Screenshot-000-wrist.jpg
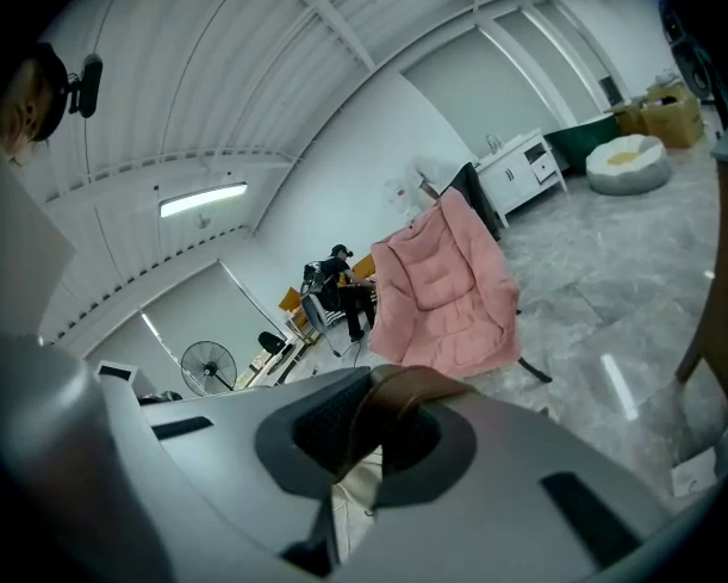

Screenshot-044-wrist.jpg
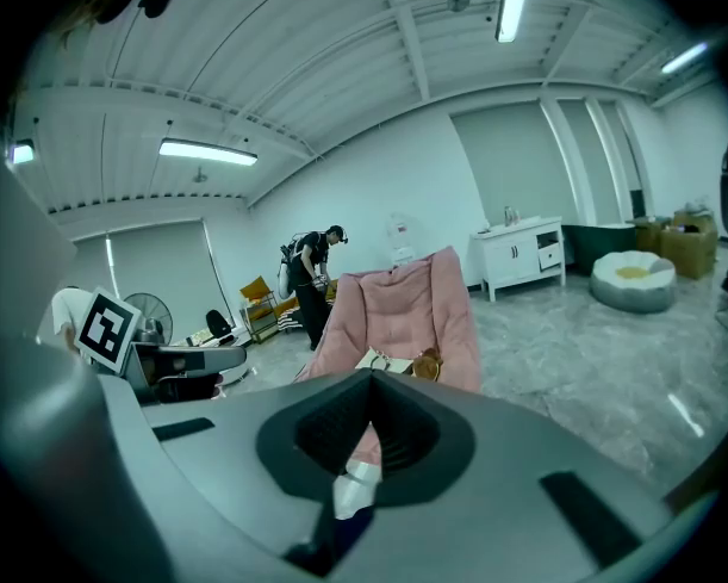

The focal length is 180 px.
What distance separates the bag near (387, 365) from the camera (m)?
Around 0.71 metres
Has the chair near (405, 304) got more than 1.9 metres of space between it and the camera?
No
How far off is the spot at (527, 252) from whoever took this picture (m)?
Around 1.46 metres
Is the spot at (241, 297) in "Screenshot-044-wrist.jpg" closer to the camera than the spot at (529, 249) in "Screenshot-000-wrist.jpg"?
No
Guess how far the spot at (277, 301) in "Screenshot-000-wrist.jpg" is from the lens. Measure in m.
Around 3.56 metres
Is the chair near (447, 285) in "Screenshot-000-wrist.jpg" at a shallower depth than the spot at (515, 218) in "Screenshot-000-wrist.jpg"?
Yes
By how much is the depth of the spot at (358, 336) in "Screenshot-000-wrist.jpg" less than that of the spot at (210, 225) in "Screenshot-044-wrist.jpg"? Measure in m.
0.43 metres
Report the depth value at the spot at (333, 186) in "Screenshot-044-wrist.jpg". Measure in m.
Around 2.50 metres
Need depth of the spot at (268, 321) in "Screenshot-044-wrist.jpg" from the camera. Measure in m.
Around 3.16 metres
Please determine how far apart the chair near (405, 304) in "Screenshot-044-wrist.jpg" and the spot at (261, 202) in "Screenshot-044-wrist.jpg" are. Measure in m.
Around 3.74 metres
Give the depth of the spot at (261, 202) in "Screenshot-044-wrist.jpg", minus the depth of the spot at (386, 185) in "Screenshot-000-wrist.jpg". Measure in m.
1.01 metres
